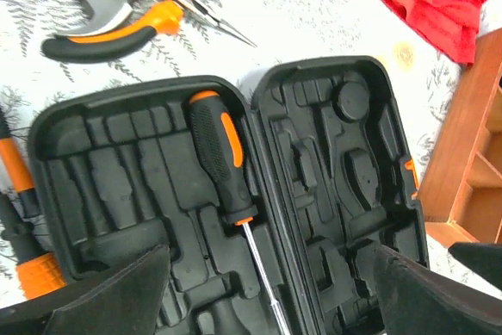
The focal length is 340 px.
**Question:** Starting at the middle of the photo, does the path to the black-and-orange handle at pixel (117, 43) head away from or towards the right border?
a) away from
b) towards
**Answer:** a

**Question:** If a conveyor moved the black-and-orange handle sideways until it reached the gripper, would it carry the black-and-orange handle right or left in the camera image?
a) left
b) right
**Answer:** b

